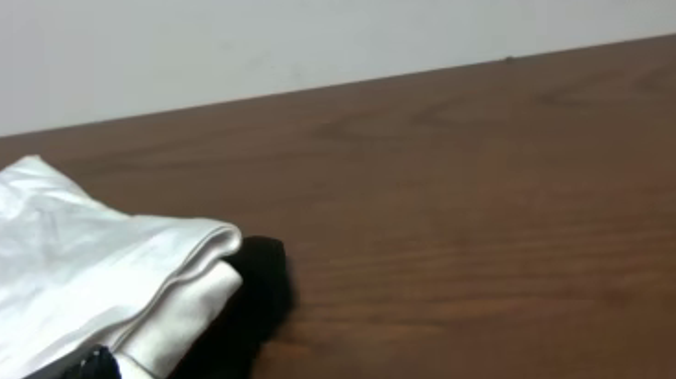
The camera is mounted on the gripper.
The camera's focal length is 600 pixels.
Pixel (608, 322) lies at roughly 30 centimeters from the camera.
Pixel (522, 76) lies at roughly 56 centimeters from the camera.
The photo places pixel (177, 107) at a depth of 63 centimeters.
